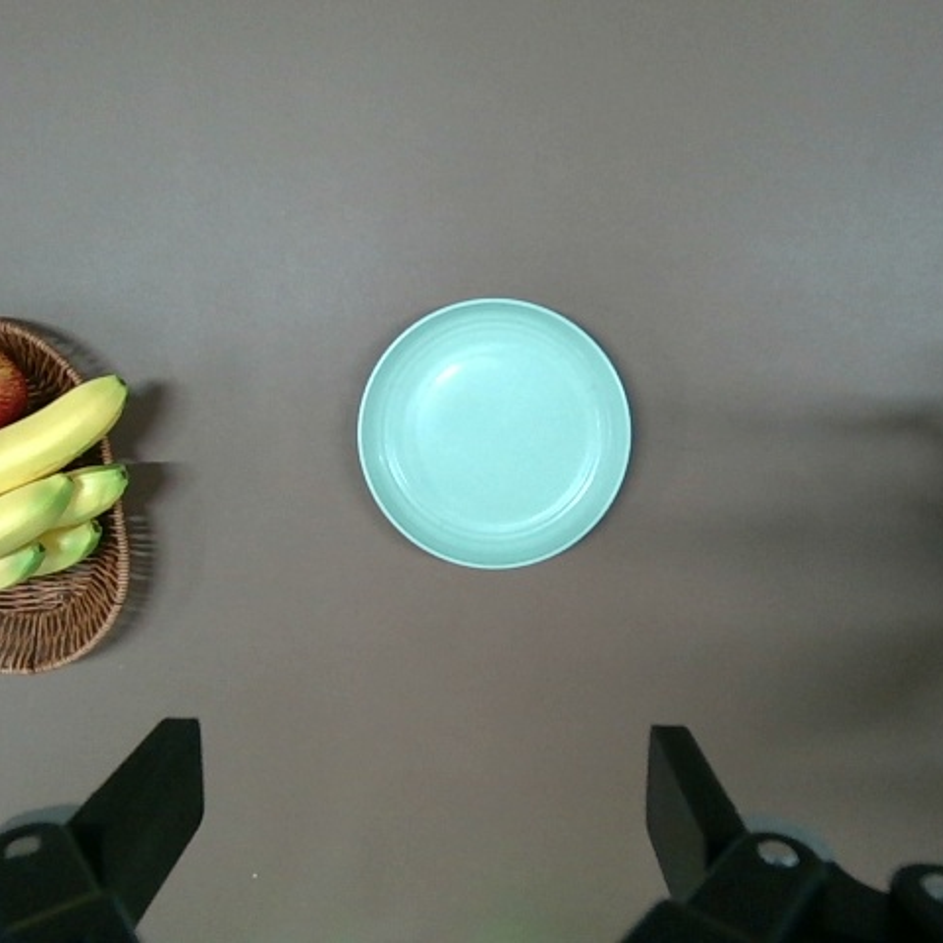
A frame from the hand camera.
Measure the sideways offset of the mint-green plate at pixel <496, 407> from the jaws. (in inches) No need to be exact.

Right by 1in

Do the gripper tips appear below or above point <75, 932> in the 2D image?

Above

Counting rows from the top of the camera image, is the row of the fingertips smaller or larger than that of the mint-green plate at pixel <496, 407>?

Larger

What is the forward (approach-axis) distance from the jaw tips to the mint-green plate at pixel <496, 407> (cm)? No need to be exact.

Around 42cm

